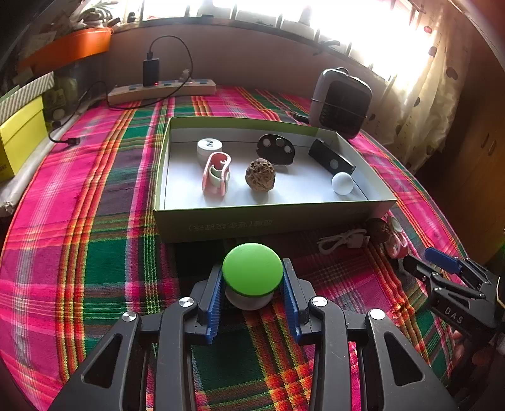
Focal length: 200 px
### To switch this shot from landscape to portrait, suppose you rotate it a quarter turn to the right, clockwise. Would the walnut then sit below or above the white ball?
Above.

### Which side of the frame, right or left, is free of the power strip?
Right.

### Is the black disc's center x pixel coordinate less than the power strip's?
No.

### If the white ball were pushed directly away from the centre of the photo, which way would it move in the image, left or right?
Right.

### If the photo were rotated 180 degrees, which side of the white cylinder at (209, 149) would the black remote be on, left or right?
Left.

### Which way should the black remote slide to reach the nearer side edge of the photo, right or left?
Right.

